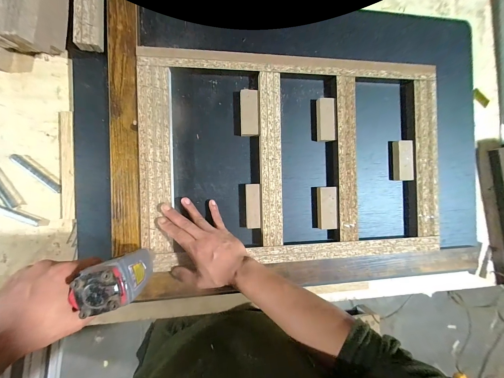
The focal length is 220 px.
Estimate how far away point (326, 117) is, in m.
0.405
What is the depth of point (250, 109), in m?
0.385
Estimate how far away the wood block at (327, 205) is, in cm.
41.9
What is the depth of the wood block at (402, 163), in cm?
43.5
